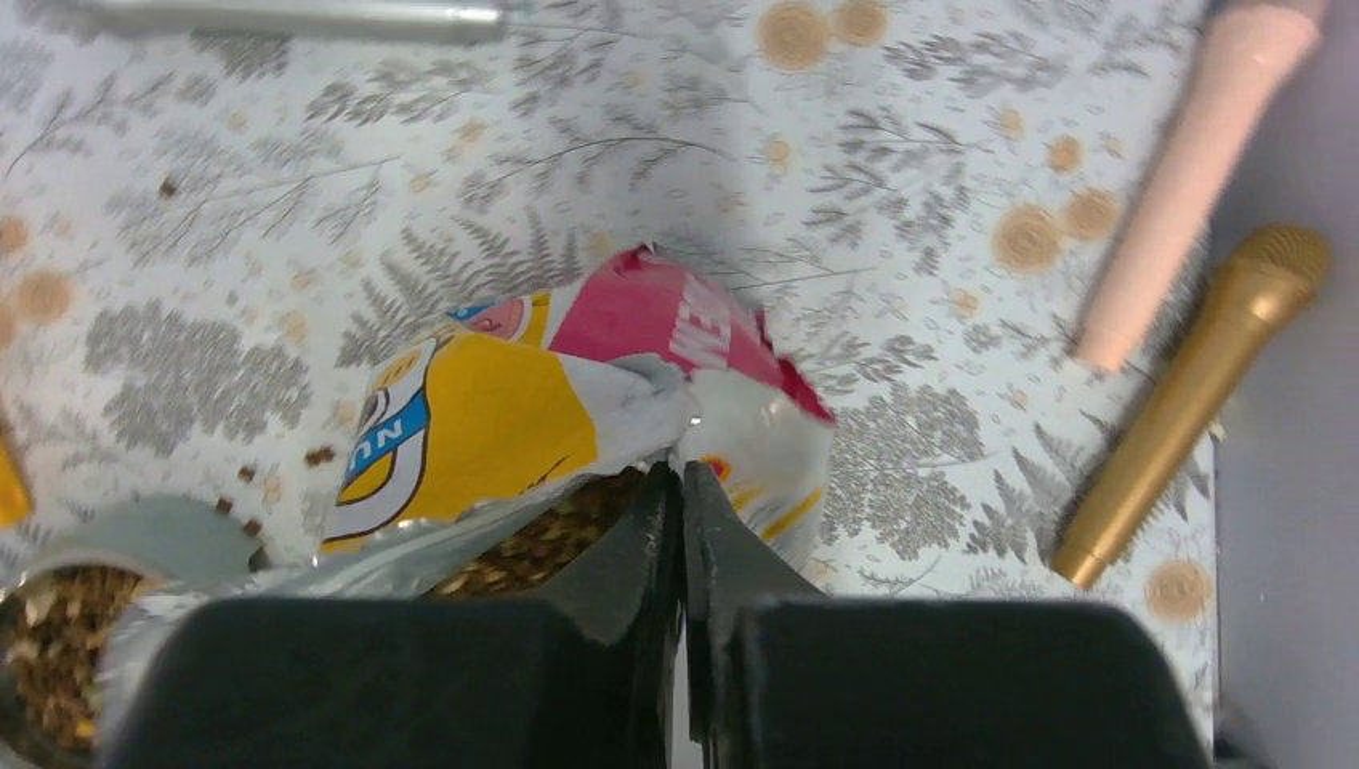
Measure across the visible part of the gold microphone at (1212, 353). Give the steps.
Real span ≈ 23.2 cm
Endpoints: (1051, 567), (1306, 229)
Span in pixels = sqrt((1306 - 1051)^2 + (567 - 229)^2) = 423 px
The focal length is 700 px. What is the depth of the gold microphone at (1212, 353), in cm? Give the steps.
Distance from the camera = focal length * real span / span in pixels = 700 * 23.2 / 423 = 38.4 cm
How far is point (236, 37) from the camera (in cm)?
38.8
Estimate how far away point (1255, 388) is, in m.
0.417
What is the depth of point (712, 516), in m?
0.108
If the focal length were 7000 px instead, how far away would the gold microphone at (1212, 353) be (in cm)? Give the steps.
Distance from the camera = focal length * real span / span in pixels = 7000 * 23.2 / 423 = 383.9 cm
